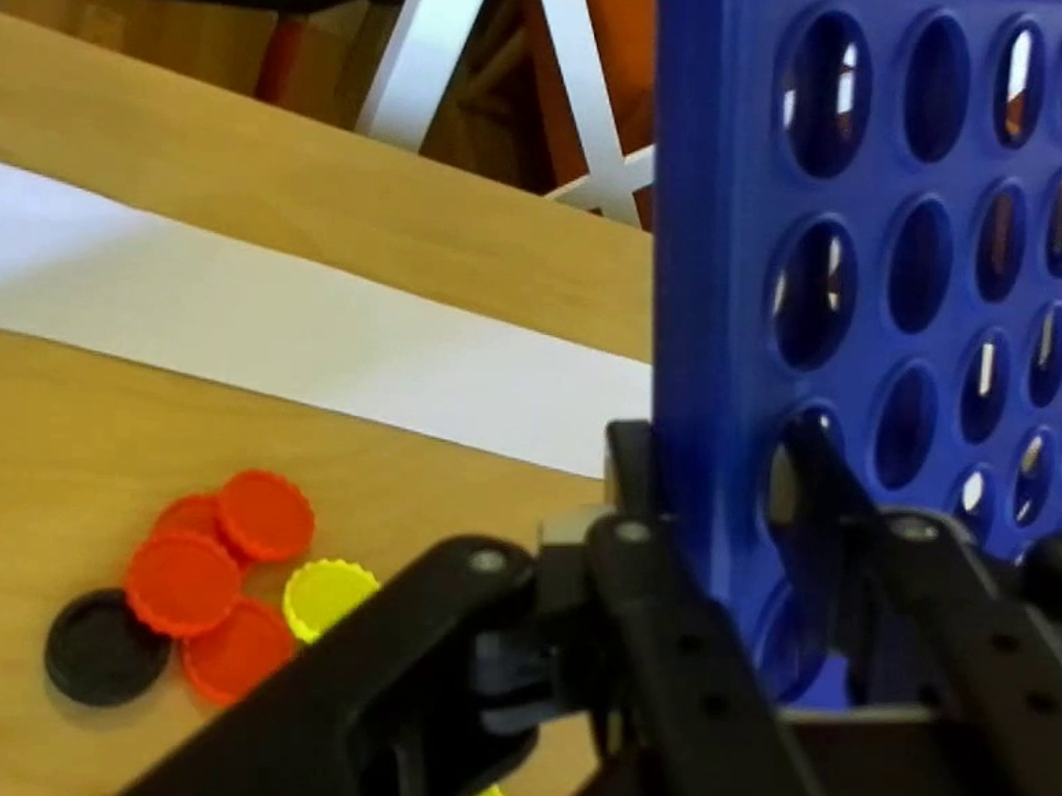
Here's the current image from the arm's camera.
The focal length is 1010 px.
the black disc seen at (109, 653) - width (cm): 3.0
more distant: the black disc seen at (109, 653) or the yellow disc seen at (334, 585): yellow disc
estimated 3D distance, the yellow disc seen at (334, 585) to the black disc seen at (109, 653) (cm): 6.6
